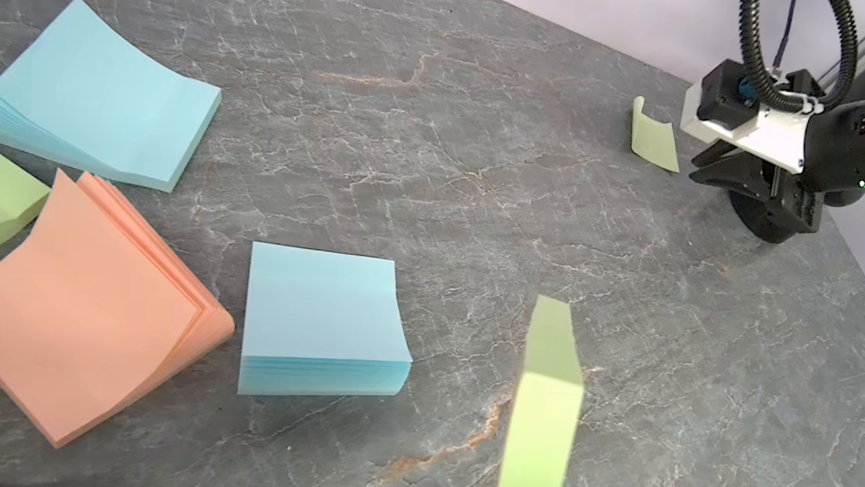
would the pale blue page at pixel <320, 300> be more than 0.037 m across
(Y/N)

Y.

the depth at the pale blue page at pixel <320, 300>? Roughly is fine. Reply in plain English.

Roughly 0.26 m from the viewpoint.

Estimate the true distance between the green page at pixel <549, 396> and the pale blue page at pixel <320, 300>. Roughly is fine. Reply in plain English.

Around 0.21 m.

In this picture, how far from the camera is the green page at pixel <549, 396>? Roughly is fine. Reply in plain English.

Somewhere near 0.08 m.

